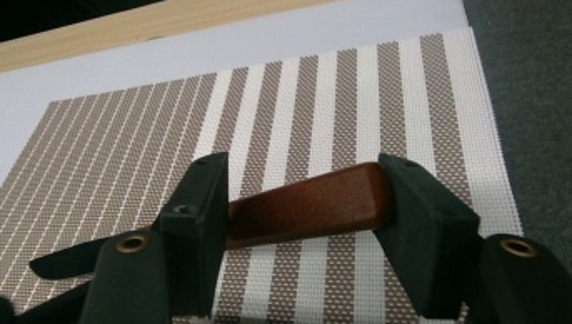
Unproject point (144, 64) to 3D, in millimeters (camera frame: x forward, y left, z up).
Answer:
(266, 107, 74)

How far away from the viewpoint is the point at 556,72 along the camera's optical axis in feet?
3.271

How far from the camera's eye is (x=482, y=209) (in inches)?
5.71

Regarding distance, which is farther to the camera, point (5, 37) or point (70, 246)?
point (5, 37)

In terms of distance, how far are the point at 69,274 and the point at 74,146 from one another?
98mm

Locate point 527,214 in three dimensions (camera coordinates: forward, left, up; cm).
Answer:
(83.5, -53.7, -11.7)

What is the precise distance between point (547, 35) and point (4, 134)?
1.298 metres

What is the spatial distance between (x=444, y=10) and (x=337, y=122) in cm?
9.3

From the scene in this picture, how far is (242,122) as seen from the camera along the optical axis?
0.205m

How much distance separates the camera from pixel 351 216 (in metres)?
0.090

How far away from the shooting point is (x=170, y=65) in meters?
0.255

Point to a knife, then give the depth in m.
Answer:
[331, 199], 0.093 m

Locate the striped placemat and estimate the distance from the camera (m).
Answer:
(162, 146), 0.214 m

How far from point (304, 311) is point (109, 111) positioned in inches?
7.62

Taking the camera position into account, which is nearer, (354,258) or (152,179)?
(354,258)

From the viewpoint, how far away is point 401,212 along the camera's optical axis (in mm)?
86

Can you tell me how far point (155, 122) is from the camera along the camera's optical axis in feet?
0.746

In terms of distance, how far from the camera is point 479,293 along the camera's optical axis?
0.235 ft

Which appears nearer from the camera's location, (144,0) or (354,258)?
(354,258)
